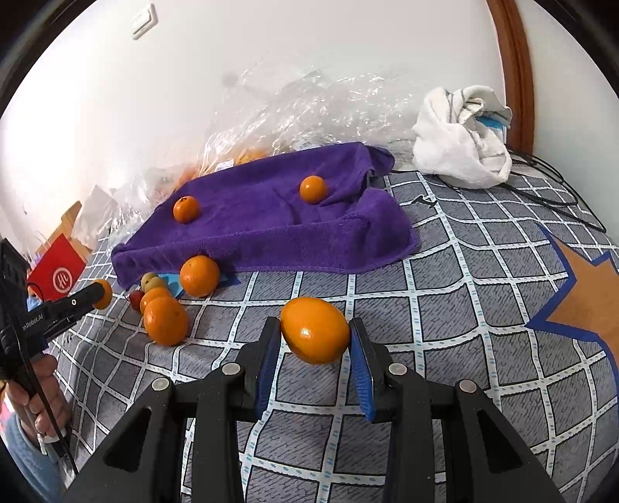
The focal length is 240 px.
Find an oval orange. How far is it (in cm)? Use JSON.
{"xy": [314, 329], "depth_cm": 10.2}
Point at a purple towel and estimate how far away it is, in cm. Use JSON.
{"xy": [332, 233], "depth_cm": 17.1}
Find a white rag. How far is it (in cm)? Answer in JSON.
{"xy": [454, 147], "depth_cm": 20.0}
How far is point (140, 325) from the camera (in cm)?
19.2
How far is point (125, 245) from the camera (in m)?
0.257
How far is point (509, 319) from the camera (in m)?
0.109
